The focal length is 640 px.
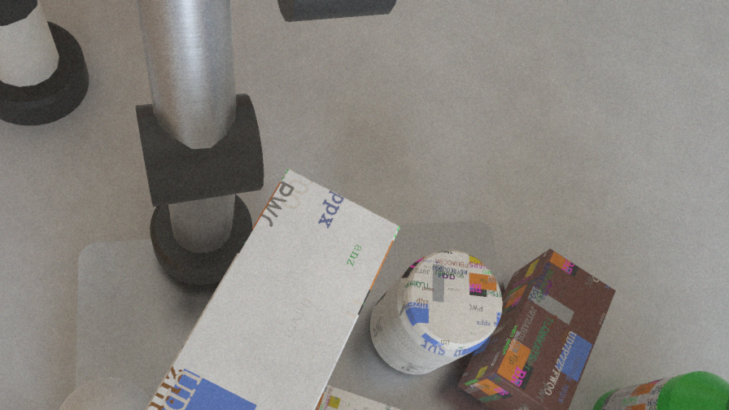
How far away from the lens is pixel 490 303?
45.5 cm

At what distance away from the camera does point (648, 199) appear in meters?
0.663

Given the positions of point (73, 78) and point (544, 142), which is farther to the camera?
point (544, 142)

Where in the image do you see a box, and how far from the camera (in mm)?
(539, 338), 494 mm

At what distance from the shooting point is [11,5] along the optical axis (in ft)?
1.399

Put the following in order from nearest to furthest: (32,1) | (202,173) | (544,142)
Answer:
(202,173)
(32,1)
(544,142)

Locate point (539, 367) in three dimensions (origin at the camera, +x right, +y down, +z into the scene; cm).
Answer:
(13.2, 12.3, 48.5)

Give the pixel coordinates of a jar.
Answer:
[436, 312]

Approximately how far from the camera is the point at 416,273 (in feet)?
1.479

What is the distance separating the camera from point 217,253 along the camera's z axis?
504mm

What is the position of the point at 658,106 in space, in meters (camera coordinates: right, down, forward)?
(0.330, -0.110, 0.717)

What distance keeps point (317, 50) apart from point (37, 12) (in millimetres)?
259

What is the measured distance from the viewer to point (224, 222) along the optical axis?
46.6 centimetres

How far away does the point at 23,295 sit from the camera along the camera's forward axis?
49.4 cm

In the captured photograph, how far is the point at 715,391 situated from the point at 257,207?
1.255 feet

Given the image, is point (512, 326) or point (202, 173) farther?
point (512, 326)

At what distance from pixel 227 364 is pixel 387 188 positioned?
359 mm

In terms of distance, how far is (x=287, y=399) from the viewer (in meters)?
0.259

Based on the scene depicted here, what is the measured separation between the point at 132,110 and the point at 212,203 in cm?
20.9
